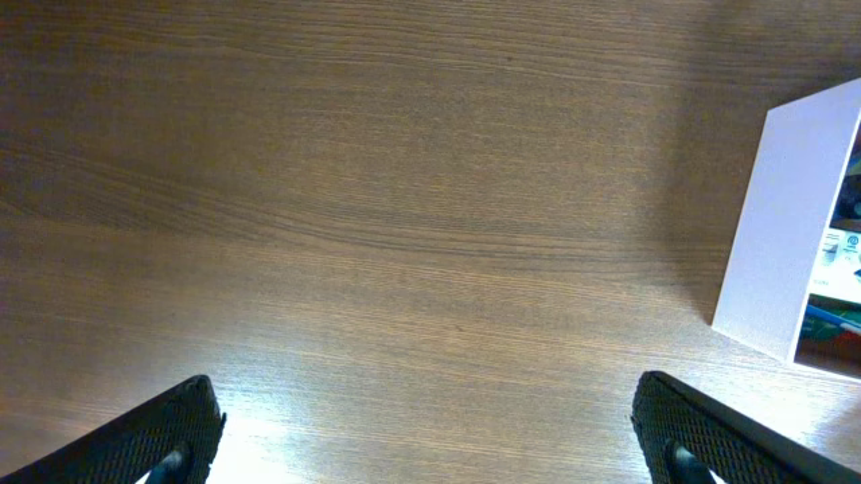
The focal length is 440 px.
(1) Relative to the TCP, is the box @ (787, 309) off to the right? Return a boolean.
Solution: true
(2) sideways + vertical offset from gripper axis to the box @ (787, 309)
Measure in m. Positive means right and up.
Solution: 0.240, -0.097
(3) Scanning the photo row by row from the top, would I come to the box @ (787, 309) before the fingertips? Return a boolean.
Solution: true
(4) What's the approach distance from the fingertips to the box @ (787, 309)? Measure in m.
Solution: 0.173
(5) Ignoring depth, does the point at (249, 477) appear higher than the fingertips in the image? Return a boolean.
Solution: false
